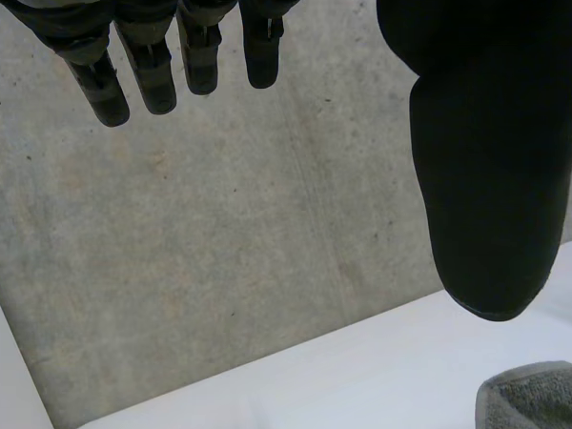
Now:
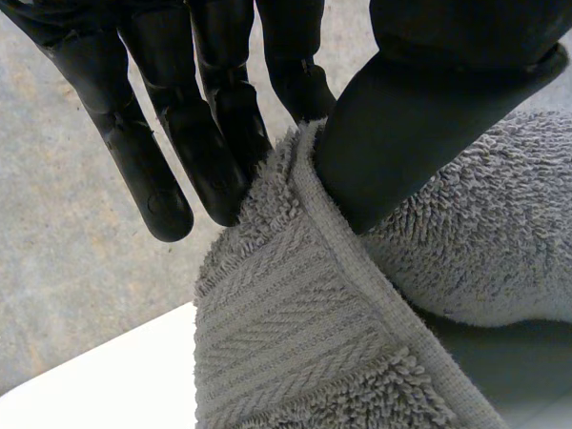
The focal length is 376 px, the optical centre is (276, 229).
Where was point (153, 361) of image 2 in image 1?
out of view
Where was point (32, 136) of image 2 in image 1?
[123, 201]
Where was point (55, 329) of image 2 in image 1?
[123, 376]
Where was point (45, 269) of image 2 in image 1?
[120, 322]
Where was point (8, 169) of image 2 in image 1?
[98, 229]
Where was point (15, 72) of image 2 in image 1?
[115, 143]
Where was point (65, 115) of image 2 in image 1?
[153, 184]
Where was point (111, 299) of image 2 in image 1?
[174, 354]
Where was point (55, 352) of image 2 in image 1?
[121, 396]
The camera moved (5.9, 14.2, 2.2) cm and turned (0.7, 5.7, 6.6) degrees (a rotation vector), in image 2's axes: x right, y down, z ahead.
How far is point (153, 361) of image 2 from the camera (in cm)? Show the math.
In image 1: out of view, so can't triangulate
Depth by eye ≈ 53.1 cm
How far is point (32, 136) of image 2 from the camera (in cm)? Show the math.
In image 1: (123, 201)
Lens distortion: small
Corrected for the turn = (123, 201) rotated by (-0.7, -5.7, -6.6) degrees = (75, 225)
Disparity in y = 225 - 136 = 89 px
Pixels from centre = 225 - 229 = -4 px
Depth = (focal length * move down - pixels from centre * move ahead) / disparity = (376 * 14.2 - (-4) * 2.2) / 89 = (5339.2 - (-8.8)) / 89 = 5348 / 89 = 60.1 cm
